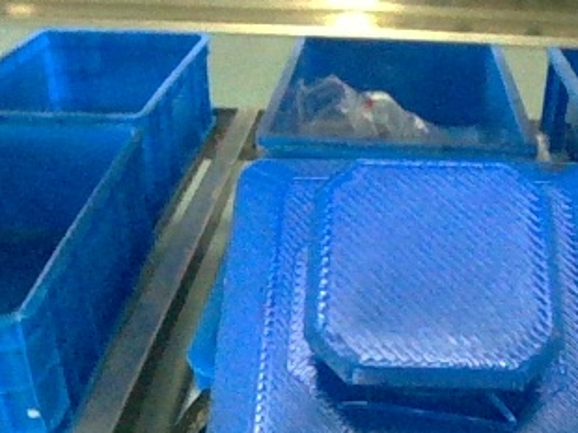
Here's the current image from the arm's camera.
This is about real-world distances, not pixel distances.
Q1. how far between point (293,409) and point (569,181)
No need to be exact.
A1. Looks like 4 cm.

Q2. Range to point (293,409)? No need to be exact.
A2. The depth is 7 cm.

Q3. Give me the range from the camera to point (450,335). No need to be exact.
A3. Looks like 7 cm.

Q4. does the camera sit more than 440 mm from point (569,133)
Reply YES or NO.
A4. YES

